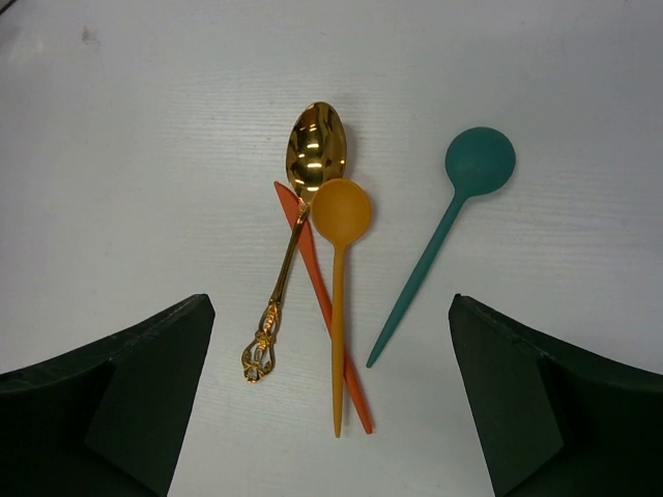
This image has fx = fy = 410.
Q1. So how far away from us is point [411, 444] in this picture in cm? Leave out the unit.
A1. 27.6

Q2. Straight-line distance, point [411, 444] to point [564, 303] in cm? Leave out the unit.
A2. 13.6

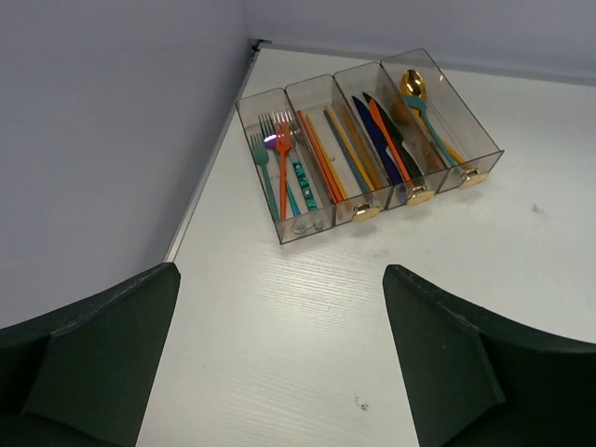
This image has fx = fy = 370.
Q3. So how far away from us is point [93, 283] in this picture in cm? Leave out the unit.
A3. 42.5

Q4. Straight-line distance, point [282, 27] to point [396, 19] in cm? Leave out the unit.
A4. 20.8

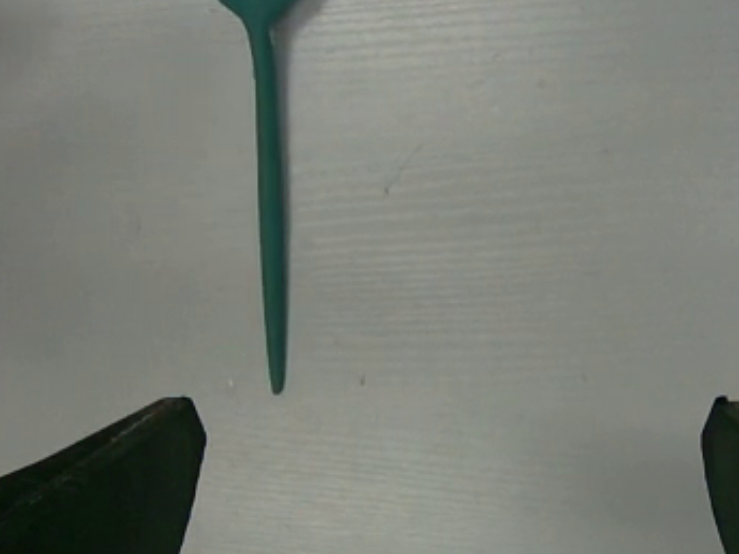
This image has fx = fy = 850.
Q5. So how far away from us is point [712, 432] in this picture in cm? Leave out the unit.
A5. 13.9

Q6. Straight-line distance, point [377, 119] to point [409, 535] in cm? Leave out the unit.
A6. 14.9

